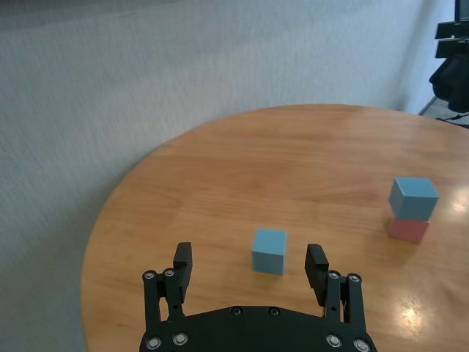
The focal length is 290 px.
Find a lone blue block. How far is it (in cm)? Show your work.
Pixel: (270, 251)
Endpoints: (266, 273), (271, 230)
Size in the image = √((271 - 266)² + (273 - 230)²) = 43 px
Real size ≈ 4.1 cm
Depth = focal length × real size / size in the image = 290 × 4.1 / 43 = 27.7 cm
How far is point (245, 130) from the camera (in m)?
0.525
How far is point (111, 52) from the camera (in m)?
0.391
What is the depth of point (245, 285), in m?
0.271
